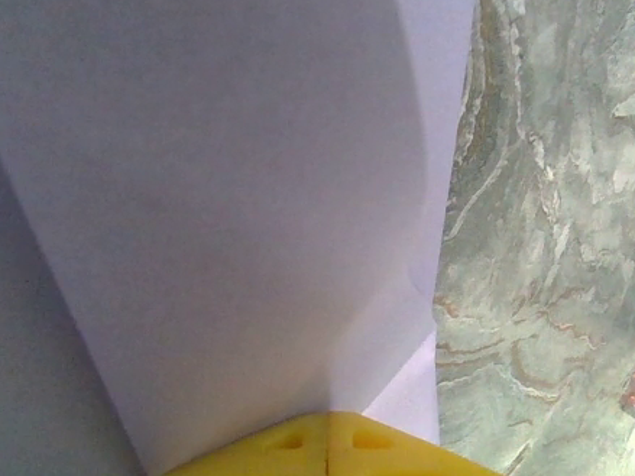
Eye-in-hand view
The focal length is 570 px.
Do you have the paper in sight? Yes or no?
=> Yes.
